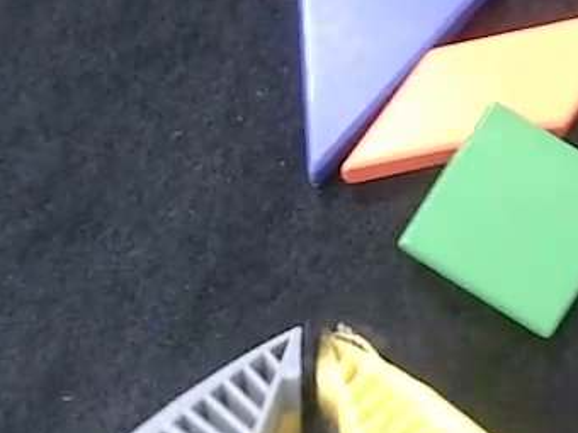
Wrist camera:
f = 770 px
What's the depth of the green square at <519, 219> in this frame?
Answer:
About 14.9 cm.
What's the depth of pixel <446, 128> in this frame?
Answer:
About 16.1 cm.
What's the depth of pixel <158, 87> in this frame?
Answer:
About 18.5 cm.
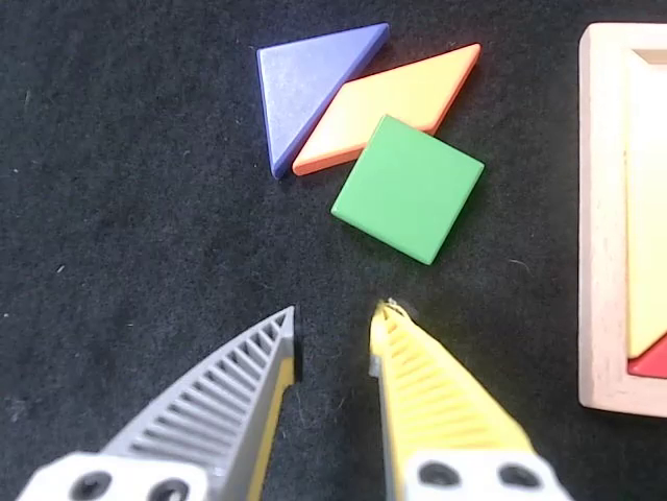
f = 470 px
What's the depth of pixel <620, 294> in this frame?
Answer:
About 13.9 cm.
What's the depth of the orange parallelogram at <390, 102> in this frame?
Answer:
About 15.5 cm.
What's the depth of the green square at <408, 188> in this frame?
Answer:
About 14.4 cm.
